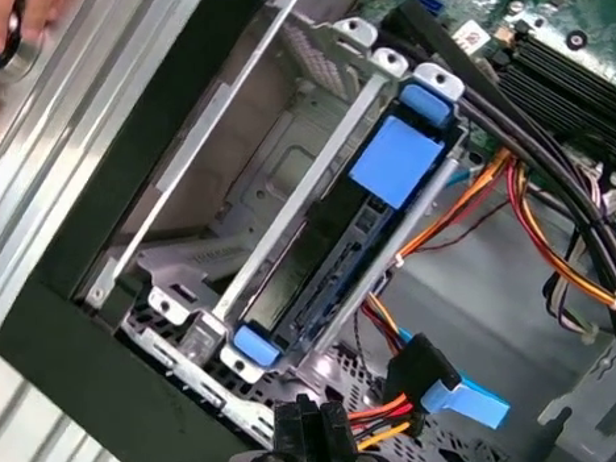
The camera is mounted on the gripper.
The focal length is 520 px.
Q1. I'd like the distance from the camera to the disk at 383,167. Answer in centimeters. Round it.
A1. around 18 cm

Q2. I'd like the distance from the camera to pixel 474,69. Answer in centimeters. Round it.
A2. around 24 cm

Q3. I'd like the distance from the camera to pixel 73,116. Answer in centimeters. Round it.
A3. around 37 cm

